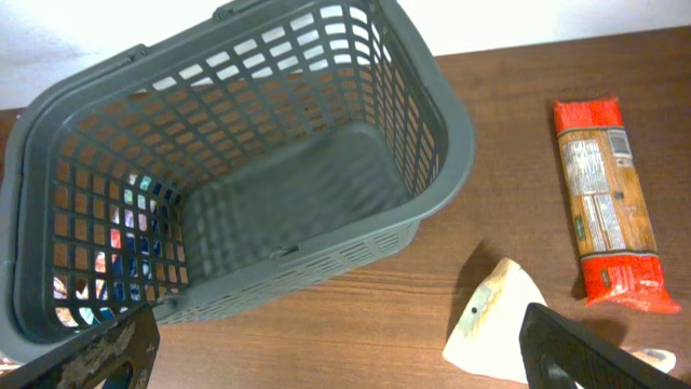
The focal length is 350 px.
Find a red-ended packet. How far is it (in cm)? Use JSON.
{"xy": [618, 249], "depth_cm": 42.9}
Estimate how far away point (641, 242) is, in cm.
42.6
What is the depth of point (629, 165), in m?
0.47
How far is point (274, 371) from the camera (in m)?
0.50
